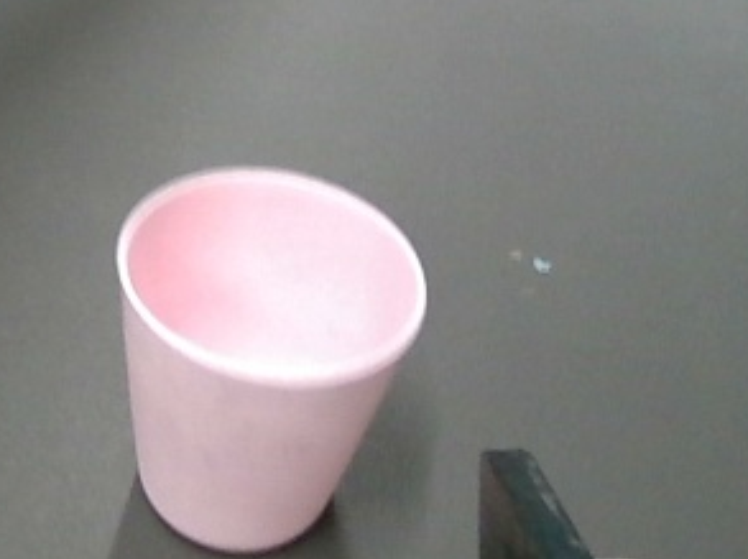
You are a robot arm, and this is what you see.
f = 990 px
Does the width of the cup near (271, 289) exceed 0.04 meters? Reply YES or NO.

YES

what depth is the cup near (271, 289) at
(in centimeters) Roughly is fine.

28 centimeters

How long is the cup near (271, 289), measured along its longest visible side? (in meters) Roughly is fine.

0.10 meters

